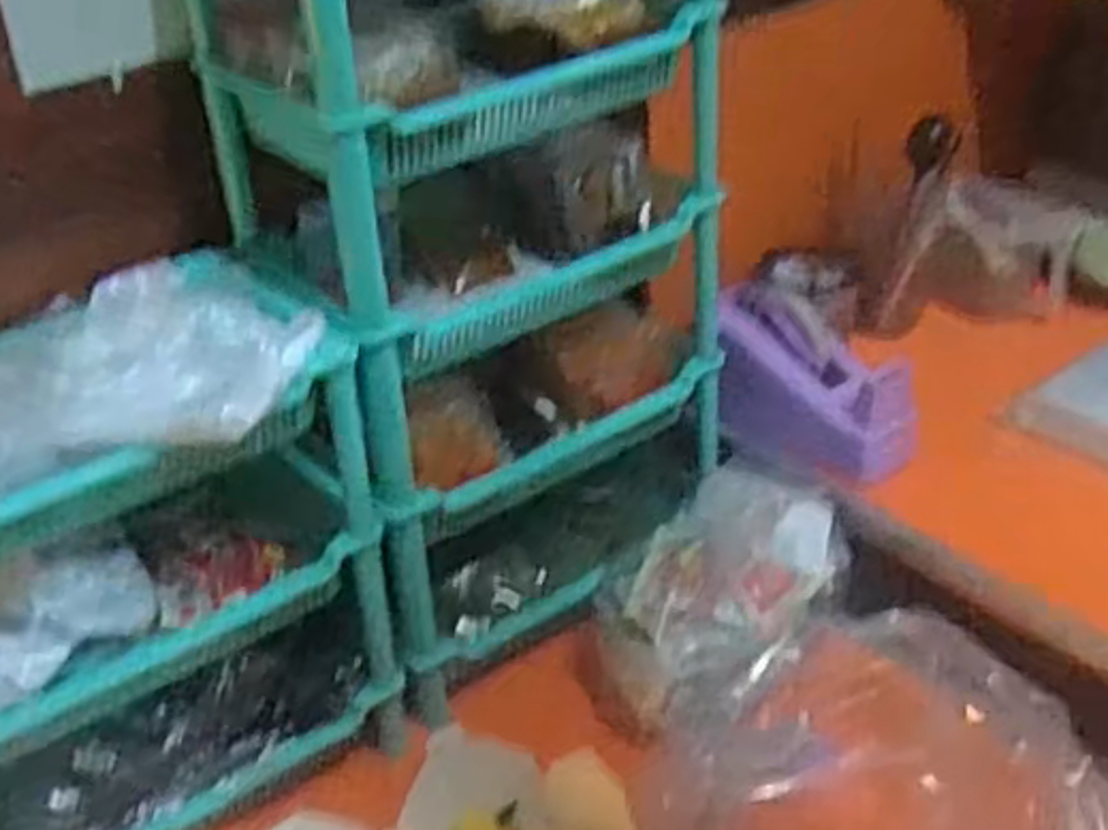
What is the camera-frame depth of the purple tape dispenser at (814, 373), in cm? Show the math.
Edges: (796, 294), (796, 471)
Physical span across the line of sight: about 14.2 cm
Span in the image = 471 - 294 = 177 px
Focal length: about 1250 px
Distance from the camera = focal length * physical span / span in the image = 1250 * 14.2 / 177 = 100.3 cm
